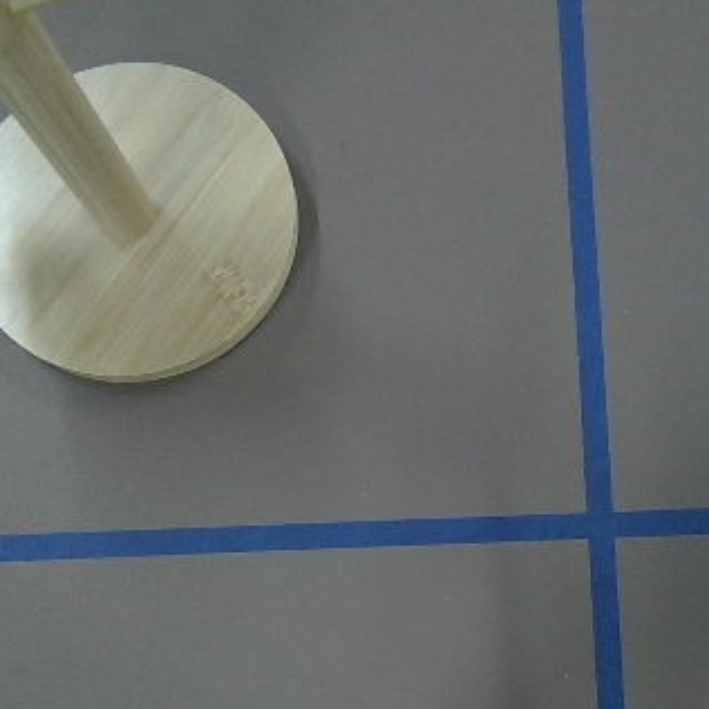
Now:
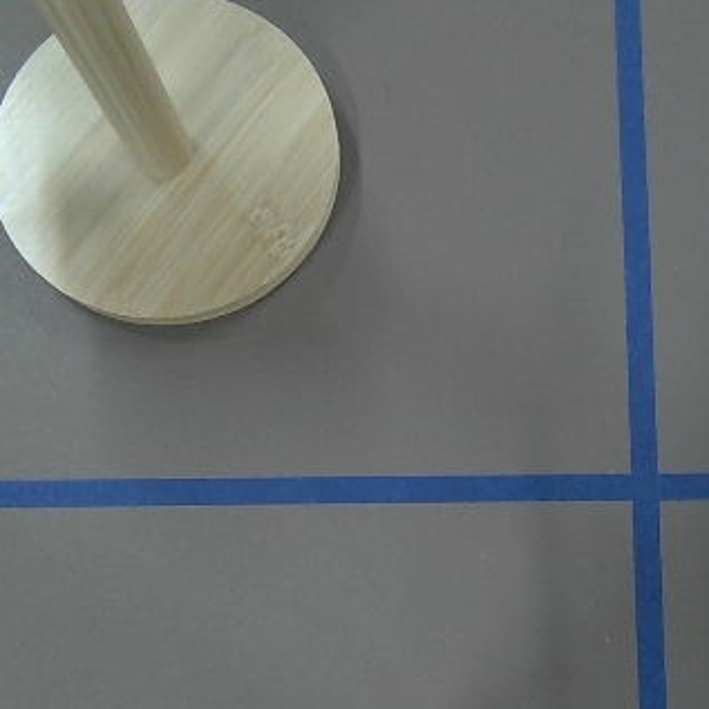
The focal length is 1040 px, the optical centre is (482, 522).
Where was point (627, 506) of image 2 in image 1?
[583, 544]
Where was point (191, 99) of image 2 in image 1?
[152, 165]
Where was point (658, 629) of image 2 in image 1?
[616, 663]
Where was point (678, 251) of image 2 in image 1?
[627, 296]
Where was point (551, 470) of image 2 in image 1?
[509, 512]
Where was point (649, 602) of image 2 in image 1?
[607, 637]
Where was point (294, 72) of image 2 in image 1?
[251, 135]
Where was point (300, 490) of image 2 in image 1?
[266, 538]
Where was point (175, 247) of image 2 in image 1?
[140, 306]
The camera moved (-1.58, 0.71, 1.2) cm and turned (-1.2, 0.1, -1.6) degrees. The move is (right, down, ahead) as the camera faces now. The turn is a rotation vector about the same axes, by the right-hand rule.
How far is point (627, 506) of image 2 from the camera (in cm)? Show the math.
Same point in image 1: (583, 544)
Lens distortion: small
Without the rotation = (583, 544) rotated by (1.2, -0.1, 1.6) degrees = (581, 525)
Parallax in x = 581 - 627 = -46 px
Pixels from centre = 581 - 482 = 99 px
Depth = (focal length * move right - pixels from centre * move ahead) / parallax = (1040 * (-1.58) - 99 * 1.2) / (-46) = (-1643.2 - 118.8) / (-46) = -1762 / (-46) = 38.3 cm
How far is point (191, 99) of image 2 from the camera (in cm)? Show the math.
Same point in image 1: (152, 165)
Lens distortion: small
Without the rotation = (152, 165) rotated by (1.2, -0.1, 1.6) degrees = (158, 131)
Parallax in x = 158 - 191 = -33 px
Pixels from centre = 158 - 482 = -324 px
Depth = (focal length * move right - pixels from centre * move ahead) / parallax = (1040 * (-1.58) - (-324) * 1.2) / (-33) = (-1643.2 - (-388.8)) / (-33) = -1254.4 / (-33) = 38.0 cm
